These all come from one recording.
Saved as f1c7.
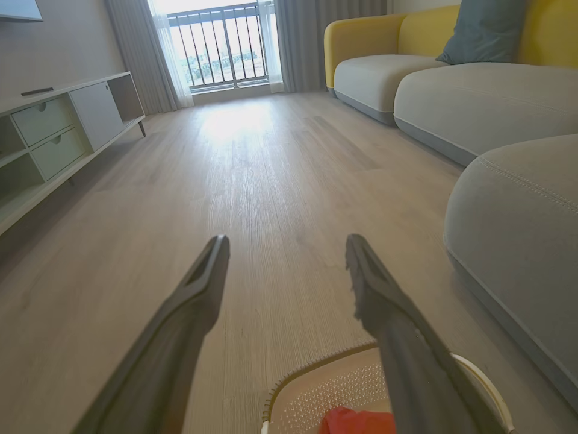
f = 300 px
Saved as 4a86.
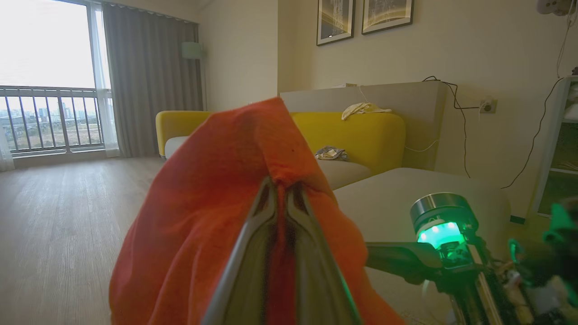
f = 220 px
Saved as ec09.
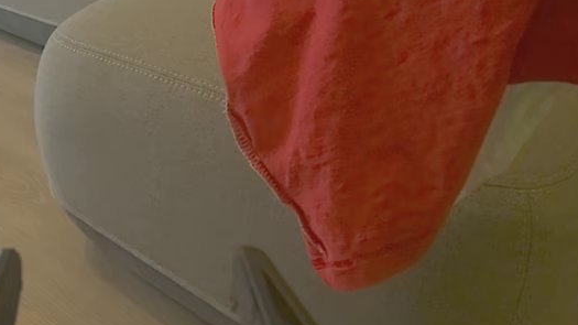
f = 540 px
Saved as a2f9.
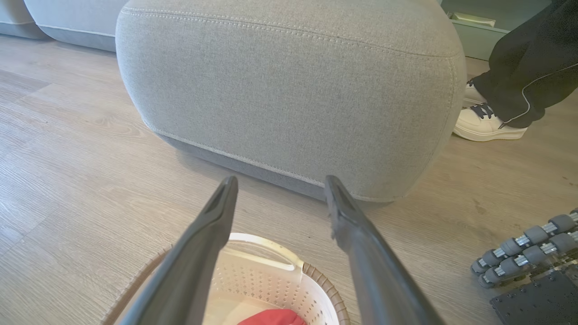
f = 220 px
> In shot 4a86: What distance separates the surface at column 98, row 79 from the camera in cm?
273.1 cm
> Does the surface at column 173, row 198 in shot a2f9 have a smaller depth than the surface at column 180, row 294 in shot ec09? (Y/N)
Y
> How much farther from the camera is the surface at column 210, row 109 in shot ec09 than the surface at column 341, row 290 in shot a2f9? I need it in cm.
10.4 cm
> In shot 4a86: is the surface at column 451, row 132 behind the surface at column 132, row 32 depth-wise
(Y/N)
N
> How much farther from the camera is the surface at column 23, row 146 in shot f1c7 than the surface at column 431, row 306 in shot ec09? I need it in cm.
69.0 cm
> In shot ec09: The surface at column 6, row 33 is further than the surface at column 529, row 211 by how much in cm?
98.9 cm
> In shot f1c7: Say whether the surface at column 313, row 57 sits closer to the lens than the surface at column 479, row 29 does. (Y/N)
N
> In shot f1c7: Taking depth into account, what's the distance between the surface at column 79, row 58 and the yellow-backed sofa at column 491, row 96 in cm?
263.6 cm
